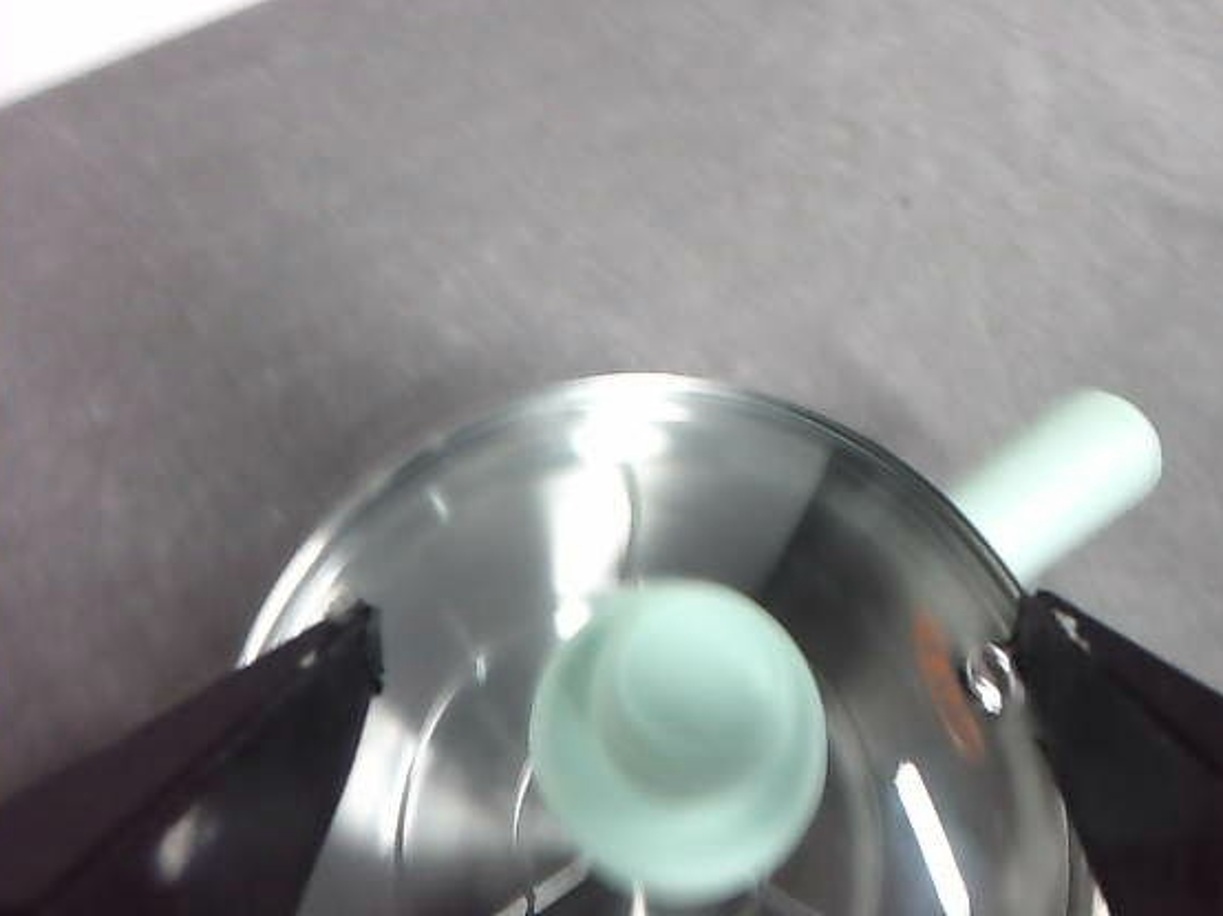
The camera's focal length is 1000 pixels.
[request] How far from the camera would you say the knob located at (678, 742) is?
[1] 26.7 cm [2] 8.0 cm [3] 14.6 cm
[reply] 3
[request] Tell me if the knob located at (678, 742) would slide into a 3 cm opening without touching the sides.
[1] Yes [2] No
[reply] 2
